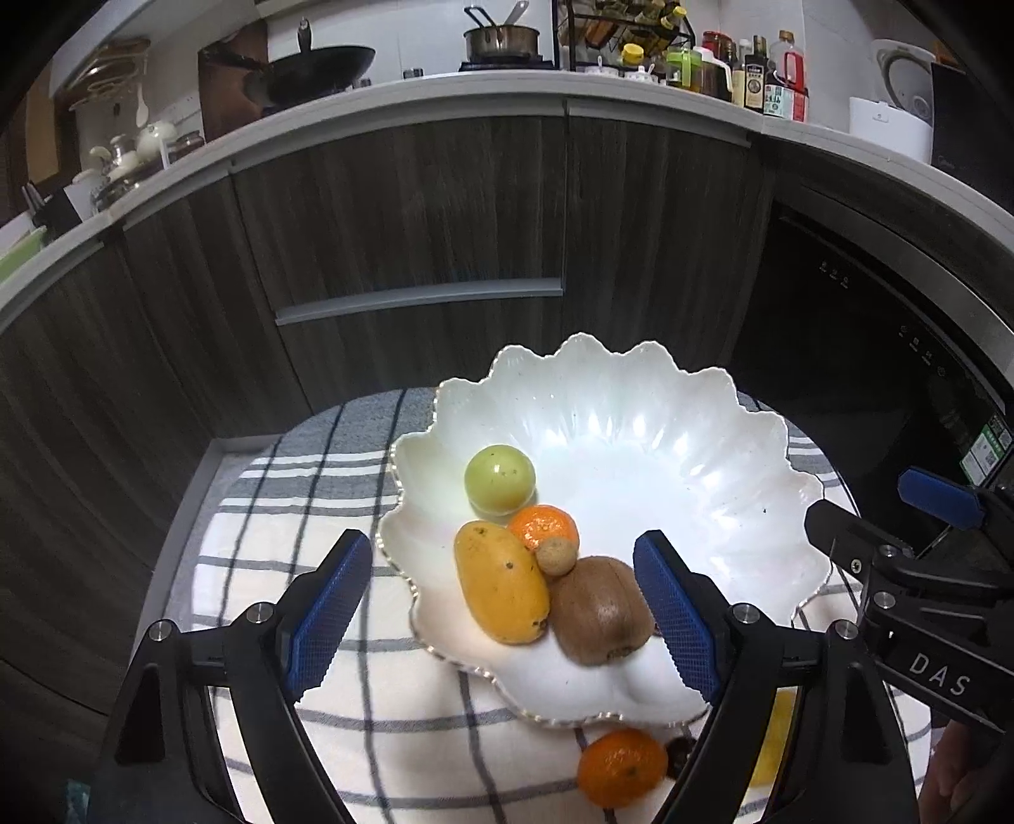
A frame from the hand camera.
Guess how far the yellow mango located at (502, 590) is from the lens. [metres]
0.187 metres.

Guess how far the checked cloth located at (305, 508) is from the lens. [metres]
0.290 metres.

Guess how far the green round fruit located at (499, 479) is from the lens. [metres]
0.245 metres.

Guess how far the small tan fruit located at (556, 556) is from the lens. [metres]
0.195 metres.

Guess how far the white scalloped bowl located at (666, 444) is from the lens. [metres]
0.301 metres.

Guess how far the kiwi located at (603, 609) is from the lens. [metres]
0.177 metres.

